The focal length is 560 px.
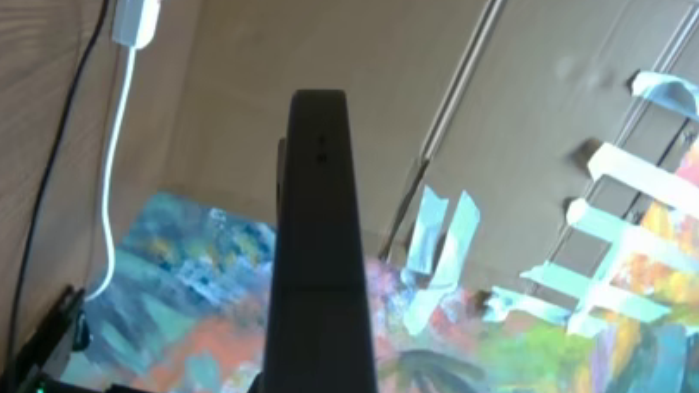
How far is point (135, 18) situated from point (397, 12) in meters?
0.510

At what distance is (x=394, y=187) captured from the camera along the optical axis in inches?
40.86

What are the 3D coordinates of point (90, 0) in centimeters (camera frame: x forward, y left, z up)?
(43.0, 20.3, 15.3)

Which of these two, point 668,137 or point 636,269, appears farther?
point 636,269

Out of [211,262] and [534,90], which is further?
[211,262]

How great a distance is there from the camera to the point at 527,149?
1016 mm

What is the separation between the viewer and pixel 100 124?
0.554 metres

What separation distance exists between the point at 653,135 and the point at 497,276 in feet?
1.246

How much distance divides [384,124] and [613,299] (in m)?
0.609

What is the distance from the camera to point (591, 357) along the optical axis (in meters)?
1.227

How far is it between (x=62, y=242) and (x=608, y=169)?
0.906 meters

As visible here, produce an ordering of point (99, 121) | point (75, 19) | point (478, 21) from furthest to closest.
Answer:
point (478, 21) → point (99, 121) → point (75, 19)

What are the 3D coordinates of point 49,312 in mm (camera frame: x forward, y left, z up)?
(567, 313, -121)

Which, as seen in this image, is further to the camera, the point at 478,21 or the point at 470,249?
the point at 470,249

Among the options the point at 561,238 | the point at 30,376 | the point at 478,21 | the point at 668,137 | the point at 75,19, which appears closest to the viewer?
the point at 75,19

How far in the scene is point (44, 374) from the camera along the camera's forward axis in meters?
0.507

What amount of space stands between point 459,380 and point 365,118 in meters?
0.641

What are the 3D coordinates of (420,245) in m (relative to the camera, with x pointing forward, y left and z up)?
(1.092, -0.136, -0.095)

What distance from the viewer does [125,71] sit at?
545 millimetres

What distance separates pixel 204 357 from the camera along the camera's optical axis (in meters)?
1.207

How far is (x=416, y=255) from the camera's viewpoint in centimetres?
110.1

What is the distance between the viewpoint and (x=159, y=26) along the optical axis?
0.665 meters

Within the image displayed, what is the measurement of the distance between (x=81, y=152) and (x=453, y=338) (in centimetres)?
89.2
